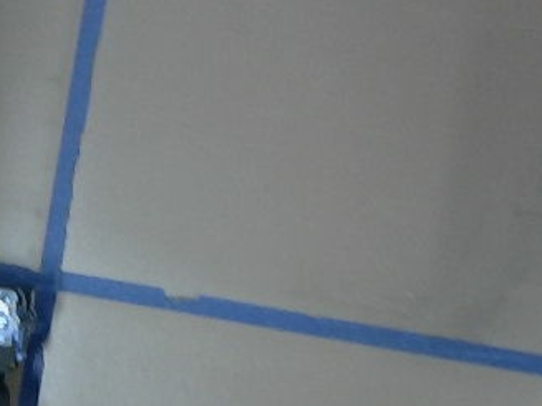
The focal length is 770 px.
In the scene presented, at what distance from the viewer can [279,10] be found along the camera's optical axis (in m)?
0.35

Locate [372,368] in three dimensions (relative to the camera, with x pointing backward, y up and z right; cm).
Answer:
(-35.6, -7.7, 4.7)

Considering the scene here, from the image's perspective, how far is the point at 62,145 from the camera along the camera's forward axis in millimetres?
352

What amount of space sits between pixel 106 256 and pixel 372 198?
12.5 centimetres

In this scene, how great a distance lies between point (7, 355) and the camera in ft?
1.07

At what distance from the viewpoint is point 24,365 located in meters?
0.35

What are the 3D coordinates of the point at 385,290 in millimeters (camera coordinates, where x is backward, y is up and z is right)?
(-356, -41, 53)

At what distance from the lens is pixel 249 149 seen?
0.35 meters

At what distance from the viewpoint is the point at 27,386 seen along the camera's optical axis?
13.94 inches

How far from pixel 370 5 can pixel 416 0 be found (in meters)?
0.02

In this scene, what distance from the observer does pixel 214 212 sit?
354mm

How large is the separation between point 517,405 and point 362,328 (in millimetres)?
81

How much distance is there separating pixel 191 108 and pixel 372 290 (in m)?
0.12

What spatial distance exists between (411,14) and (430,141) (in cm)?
5.7

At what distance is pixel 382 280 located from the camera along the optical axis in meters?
0.36

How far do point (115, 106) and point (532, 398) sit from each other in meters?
0.24

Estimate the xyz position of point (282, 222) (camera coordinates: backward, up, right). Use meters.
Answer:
(-0.355, -0.009, 0.005)

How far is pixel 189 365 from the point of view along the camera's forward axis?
1.164ft
